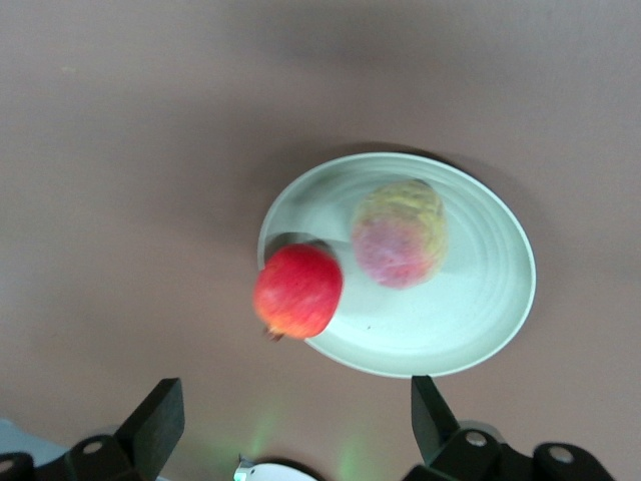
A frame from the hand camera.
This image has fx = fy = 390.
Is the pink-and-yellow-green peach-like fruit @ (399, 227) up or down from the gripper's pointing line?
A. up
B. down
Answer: A.
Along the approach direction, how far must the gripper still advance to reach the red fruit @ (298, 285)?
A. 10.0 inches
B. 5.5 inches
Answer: B.
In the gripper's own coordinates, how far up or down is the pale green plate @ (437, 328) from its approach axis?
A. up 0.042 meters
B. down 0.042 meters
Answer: B.
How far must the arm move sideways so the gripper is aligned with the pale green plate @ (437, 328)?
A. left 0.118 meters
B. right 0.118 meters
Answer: B.
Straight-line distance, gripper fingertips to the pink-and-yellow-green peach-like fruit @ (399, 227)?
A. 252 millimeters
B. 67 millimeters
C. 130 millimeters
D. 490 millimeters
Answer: C.
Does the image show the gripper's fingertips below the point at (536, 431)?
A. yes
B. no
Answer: B.
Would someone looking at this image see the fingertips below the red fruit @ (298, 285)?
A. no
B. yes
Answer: B.
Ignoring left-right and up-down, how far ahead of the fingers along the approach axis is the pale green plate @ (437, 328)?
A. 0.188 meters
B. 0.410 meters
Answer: A.
